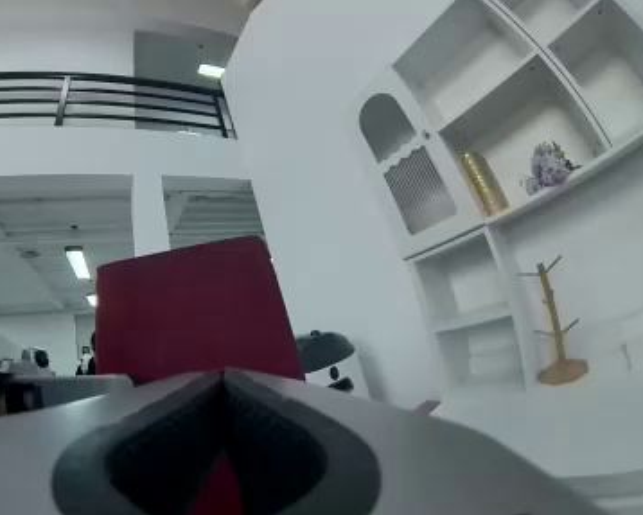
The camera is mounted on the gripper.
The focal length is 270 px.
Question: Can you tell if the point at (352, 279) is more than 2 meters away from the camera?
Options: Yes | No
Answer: No

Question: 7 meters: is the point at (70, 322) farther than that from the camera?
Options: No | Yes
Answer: No

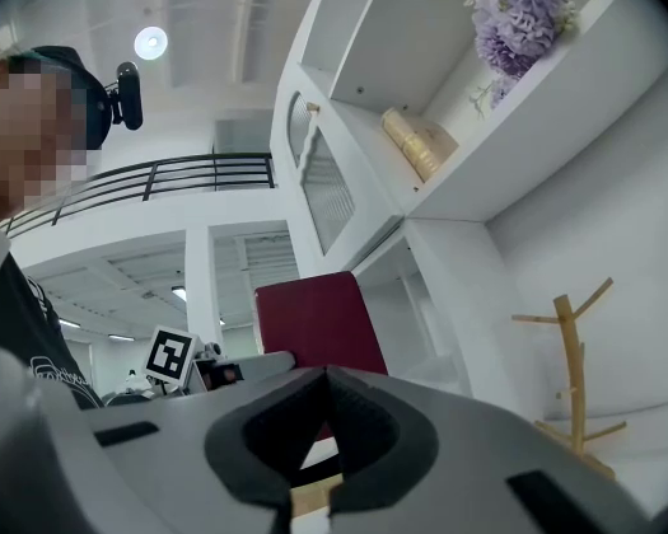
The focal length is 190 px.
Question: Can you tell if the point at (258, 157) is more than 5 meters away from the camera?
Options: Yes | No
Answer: No

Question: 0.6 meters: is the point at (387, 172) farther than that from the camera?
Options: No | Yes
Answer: No

